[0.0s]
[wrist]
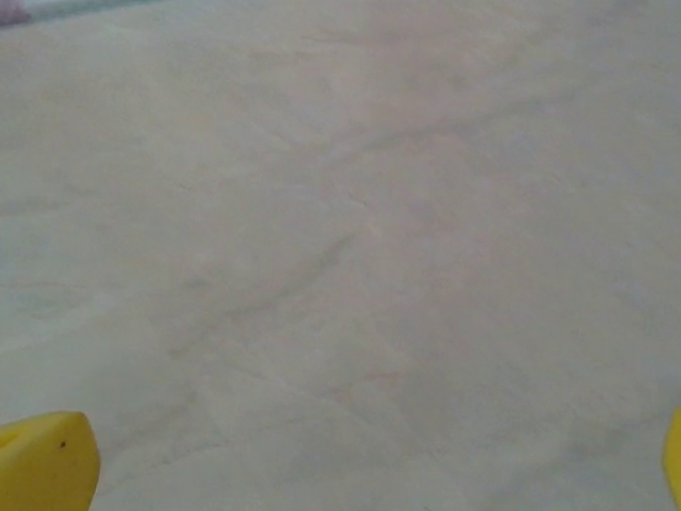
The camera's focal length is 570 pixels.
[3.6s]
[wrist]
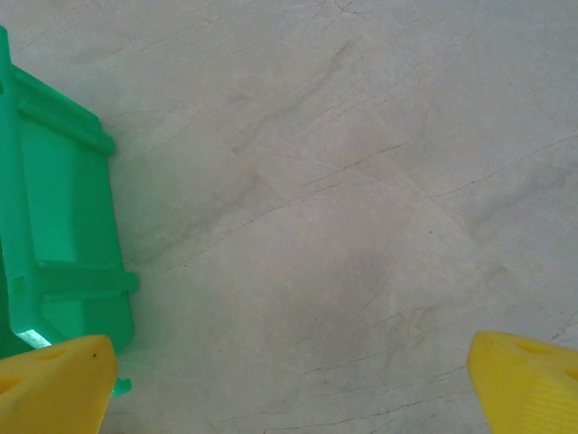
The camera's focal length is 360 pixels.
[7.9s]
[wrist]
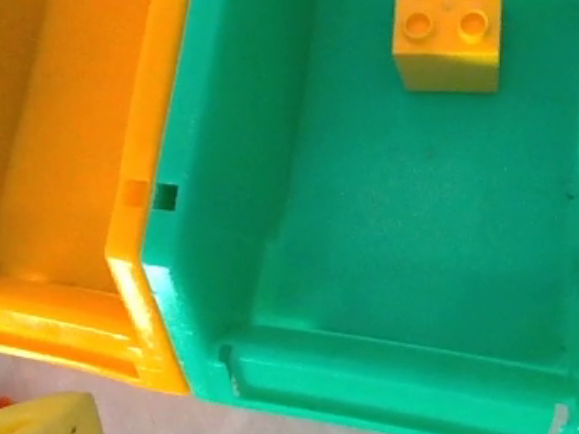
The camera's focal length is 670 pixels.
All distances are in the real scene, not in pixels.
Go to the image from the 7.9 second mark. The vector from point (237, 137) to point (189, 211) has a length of 3.2 cm.
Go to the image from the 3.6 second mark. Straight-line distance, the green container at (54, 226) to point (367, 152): 16.5 cm.
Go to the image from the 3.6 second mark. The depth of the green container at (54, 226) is 17.0 cm.
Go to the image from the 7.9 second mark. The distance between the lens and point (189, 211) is 17.0 cm.
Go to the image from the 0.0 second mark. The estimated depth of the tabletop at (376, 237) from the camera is 26.3 cm.
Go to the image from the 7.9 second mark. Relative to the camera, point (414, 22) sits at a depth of 19.3 cm.
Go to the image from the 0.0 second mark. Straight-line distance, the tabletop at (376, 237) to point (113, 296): 12.3 cm.
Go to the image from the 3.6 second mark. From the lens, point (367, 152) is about 19.8 cm away.
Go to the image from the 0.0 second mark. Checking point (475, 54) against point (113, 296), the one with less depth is point (113, 296).
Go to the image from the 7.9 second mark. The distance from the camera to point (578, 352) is 18.0 cm.
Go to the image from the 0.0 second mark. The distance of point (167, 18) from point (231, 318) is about 25.2 cm.
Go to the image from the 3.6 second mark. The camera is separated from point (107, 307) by 18.9 cm.
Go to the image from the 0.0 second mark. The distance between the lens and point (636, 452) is 19.5 cm.
